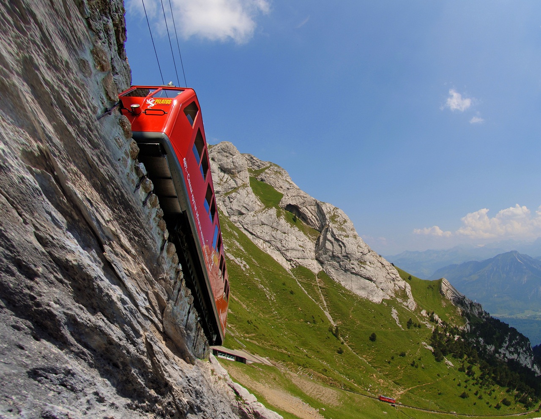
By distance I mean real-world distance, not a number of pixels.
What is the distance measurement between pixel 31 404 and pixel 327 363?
74161 millimetres

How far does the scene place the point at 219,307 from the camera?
16875 millimetres

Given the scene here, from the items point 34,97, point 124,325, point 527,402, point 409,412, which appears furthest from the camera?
point 527,402

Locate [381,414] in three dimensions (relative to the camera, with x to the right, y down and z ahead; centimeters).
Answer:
(1597, 2965, 3722)

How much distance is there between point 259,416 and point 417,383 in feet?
257

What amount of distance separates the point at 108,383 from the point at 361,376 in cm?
7688

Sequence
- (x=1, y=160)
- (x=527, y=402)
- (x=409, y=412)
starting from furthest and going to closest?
(x=527, y=402) → (x=409, y=412) → (x=1, y=160)

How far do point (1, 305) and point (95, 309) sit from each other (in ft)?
6.35

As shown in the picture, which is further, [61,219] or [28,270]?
[61,219]

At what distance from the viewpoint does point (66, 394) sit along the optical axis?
183 inches

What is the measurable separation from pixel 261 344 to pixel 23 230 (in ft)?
190

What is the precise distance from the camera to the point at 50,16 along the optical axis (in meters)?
5.13

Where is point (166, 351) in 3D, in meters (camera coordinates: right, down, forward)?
(-3.55, 4.84, 8.79)

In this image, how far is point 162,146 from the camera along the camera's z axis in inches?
320

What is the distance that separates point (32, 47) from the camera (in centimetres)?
464

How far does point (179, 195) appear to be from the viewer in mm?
9422

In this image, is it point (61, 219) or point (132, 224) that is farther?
point (132, 224)

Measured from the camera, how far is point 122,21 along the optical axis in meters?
8.50

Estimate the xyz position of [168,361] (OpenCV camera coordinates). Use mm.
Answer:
(-3411, 5078, 8609)

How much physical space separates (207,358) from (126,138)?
14603 mm

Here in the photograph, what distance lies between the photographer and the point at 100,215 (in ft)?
20.4

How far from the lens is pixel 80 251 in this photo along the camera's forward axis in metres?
5.39

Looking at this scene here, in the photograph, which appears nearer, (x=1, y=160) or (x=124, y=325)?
(x=1, y=160)
